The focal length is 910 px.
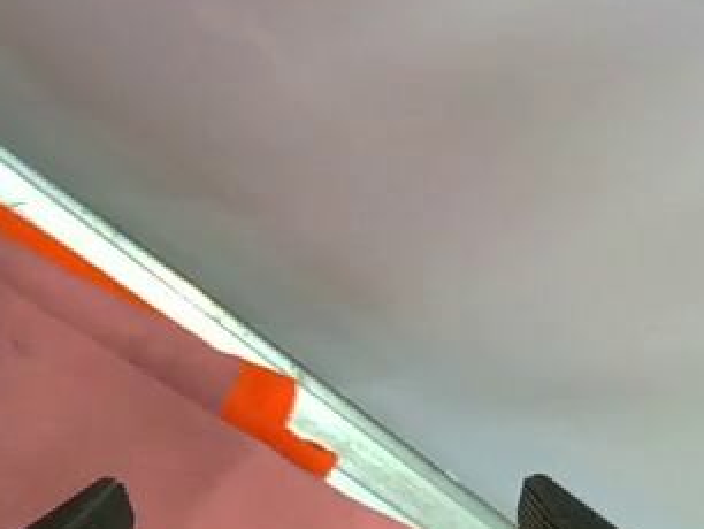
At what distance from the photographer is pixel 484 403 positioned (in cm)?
25.1

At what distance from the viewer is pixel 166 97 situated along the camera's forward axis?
0.198 meters

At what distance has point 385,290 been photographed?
223 mm

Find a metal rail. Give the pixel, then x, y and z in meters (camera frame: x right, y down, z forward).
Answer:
(396,493), at (0.014, 0.072, 0.281)

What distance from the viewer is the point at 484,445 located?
27.6 cm

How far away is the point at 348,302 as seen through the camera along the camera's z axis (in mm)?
237
